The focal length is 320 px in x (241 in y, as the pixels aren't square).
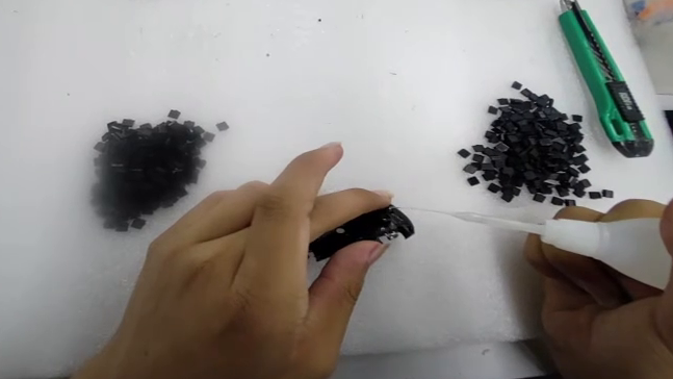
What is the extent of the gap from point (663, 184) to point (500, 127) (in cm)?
11.2

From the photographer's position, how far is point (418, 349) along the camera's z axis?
20.0 centimetres

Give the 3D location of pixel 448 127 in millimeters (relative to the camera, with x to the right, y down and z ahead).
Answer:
(64, -50, 201)

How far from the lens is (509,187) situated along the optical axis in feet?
0.687

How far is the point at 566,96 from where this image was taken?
0.726ft

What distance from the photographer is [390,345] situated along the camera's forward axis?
0.195m

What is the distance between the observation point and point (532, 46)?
21.6cm

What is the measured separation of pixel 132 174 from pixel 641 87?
1.058ft

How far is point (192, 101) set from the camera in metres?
0.159

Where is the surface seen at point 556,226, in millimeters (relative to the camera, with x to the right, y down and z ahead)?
(84, 16, 156)

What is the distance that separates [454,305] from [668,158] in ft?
0.602

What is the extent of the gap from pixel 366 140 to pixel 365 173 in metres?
0.025

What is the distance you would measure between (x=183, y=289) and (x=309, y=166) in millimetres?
71

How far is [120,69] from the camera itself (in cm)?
14.8

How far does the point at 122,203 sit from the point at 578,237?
194 mm

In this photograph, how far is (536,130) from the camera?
20.6 centimetres

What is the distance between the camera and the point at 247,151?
0.556 feet

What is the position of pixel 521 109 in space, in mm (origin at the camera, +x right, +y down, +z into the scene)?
(110, -66, 211)
